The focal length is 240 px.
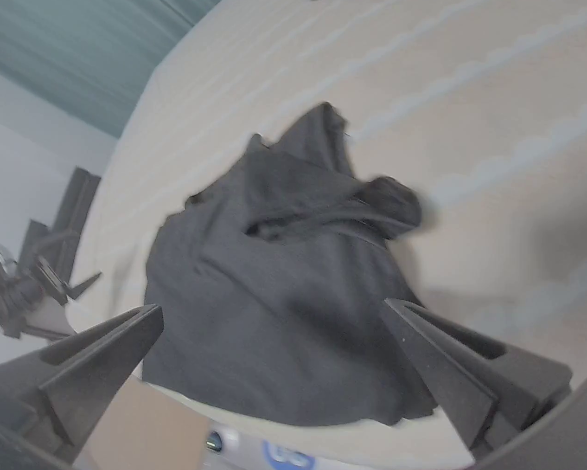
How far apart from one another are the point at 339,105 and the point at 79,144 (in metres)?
2.666

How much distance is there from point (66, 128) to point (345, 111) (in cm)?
273.3

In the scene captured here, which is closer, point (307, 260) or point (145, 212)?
point (307, 260)

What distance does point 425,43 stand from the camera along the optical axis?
155 millimetres

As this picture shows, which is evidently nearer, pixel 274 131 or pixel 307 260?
pixel 307 260

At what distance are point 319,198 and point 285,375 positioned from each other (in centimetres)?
11.4

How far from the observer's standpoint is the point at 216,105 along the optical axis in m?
0.345

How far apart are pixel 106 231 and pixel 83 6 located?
65.47 inches

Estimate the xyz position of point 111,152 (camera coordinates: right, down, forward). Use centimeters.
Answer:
(-189.5, -78.6, 196.3)

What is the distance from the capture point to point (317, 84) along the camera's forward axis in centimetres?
21.8

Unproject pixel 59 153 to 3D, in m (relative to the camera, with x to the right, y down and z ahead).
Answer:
(-2.159, -0.653, 1.502)

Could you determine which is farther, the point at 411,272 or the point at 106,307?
the point at 106,307

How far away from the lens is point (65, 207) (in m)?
1.596

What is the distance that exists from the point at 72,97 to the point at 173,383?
2.557 m

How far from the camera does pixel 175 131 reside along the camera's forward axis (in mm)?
428

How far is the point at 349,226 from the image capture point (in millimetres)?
143

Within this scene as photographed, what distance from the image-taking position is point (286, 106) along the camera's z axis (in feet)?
0.779

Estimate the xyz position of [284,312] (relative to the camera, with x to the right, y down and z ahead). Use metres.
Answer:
(-0.005, 0.050, 0.156)

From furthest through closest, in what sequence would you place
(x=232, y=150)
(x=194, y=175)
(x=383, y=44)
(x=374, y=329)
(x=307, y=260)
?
(x=194, y=175) → (x=232, y=150) → (x=383, y=44) → (x=307, y=260) → (x=374, y=329)

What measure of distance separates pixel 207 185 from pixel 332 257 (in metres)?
0.184

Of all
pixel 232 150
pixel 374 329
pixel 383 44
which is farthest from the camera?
pixel 232 150

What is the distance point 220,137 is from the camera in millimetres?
304

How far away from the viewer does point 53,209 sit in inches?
61.84
